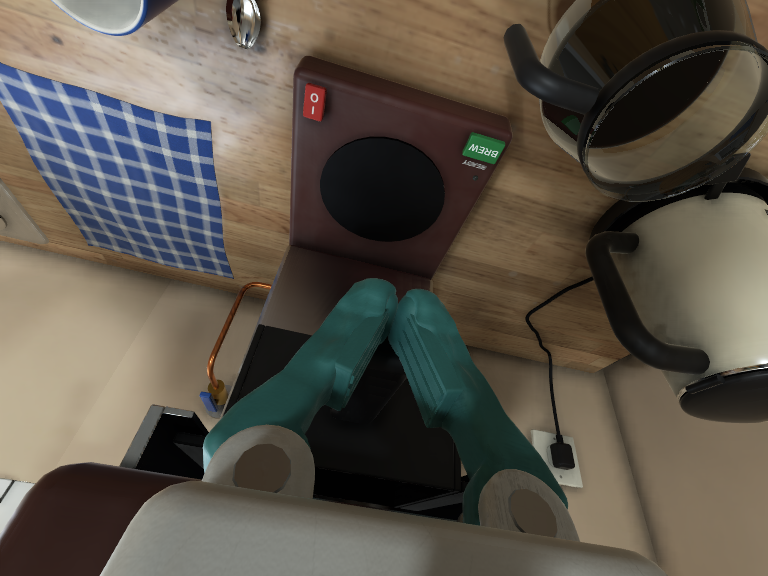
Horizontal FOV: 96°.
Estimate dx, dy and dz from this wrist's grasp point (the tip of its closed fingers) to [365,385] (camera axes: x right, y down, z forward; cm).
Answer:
(-1.0, 3.1, 1.3)

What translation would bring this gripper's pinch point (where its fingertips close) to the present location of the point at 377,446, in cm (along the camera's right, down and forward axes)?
(-0.7, 7.4, 5.5)

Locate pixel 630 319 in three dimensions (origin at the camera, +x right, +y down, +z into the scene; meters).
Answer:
(0.216, 0.028, 0.305)

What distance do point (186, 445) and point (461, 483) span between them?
13.5 centimetres

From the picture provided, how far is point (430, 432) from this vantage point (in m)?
0.189

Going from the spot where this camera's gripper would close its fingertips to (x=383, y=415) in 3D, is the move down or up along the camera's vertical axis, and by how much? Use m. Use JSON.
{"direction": "down", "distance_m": 0.062}

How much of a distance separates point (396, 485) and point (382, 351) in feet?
0.670

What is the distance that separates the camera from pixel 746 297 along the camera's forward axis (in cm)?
29.6

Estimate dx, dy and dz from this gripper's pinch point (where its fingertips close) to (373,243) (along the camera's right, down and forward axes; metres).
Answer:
(-0.017, -0.065, 0.333)

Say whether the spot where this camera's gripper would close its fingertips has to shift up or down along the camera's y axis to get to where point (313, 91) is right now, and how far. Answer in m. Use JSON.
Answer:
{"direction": "up", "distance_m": 0.179}

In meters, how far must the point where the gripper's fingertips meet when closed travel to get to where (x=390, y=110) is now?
0.257

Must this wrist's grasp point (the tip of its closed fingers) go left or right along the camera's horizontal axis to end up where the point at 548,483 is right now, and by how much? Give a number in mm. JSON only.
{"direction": "right", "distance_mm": 32}

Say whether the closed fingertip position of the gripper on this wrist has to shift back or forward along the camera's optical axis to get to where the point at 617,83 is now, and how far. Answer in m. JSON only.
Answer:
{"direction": "forward", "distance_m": 0.086}

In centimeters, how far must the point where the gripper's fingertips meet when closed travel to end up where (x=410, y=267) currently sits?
36.6

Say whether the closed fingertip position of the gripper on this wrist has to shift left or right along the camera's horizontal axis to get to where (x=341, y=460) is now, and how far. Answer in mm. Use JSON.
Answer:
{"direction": "left", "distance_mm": 24}

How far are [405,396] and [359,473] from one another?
4.7 cm

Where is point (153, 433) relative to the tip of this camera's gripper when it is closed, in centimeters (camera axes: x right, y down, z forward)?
(-9.8, 5.3, 2.0)

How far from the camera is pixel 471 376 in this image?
94 millimetres

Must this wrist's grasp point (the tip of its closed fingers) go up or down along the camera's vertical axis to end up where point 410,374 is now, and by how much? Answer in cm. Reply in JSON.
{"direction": "down", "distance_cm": 1.9}

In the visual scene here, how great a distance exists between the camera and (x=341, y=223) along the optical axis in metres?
0.430
